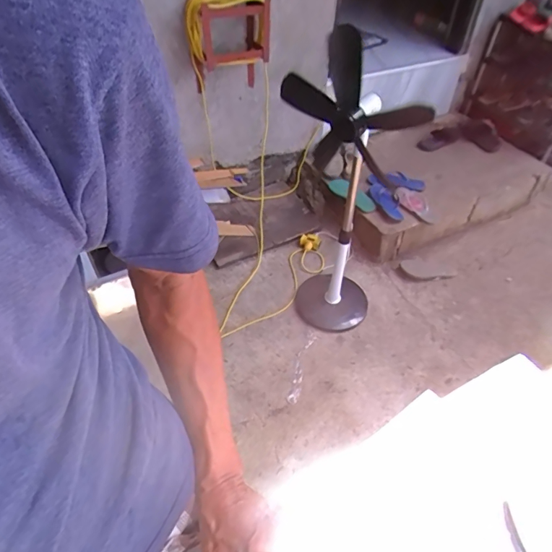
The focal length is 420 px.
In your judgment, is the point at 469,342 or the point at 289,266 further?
the point at 289,266

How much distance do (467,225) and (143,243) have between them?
181.6cm

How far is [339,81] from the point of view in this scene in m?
0.942

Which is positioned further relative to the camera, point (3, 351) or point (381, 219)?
point (381, 219)

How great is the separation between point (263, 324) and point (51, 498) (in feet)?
4.385

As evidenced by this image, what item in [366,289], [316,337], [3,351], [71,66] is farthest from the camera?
[366,289]

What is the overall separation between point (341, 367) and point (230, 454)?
1080 millimetres

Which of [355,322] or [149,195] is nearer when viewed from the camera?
[149,195]

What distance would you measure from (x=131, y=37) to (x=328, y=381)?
52.99 inches

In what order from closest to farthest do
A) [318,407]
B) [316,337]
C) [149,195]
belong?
[149,195] < [318,407] < [316,337]

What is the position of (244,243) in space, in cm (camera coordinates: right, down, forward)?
(-13.5, -14.1, 181.7)

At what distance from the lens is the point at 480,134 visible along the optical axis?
2173 mm

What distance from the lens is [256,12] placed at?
1460 millimetres

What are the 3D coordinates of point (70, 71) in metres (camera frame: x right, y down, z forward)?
(-0.084, -0.083, 0.172)

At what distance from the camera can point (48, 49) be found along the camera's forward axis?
0.545 ft

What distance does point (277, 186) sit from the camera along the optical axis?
6.952 feet

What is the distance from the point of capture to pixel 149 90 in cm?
20.6

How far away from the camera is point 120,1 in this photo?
0.181 meters

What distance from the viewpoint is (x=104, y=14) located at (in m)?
0.175

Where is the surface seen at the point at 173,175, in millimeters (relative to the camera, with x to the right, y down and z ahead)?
(-61, -60, 252)

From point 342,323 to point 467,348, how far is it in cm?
45.9

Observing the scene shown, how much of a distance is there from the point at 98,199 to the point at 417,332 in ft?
4.975

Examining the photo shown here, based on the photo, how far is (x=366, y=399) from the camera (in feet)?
4.552
